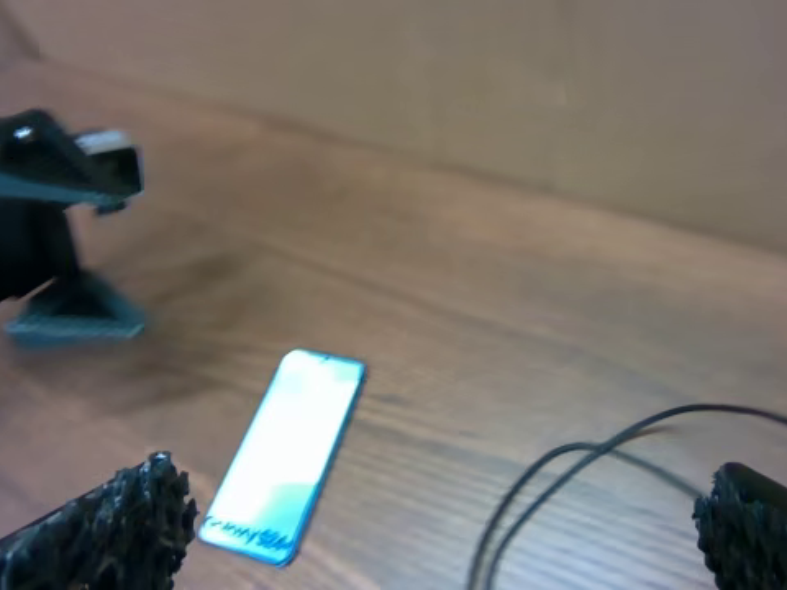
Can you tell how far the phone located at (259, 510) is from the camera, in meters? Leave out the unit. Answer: 0.386
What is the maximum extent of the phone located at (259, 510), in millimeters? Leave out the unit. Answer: 159
